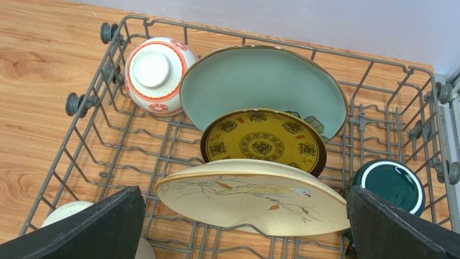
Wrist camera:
Which horizontal direction in the camera image points from the bird drawing located at <276, 191> toward the dark green mug located at <390, 185>: right or left?
A: left B: right
B
For someone behind the camera facing the same way, is the red-and-white bowl located at <154, 73> on their right-hand side?
A: yes B: no
B
Which side of the photo is the dark green mug located at <390, 185> not on, right or left?
A: left B: right
A
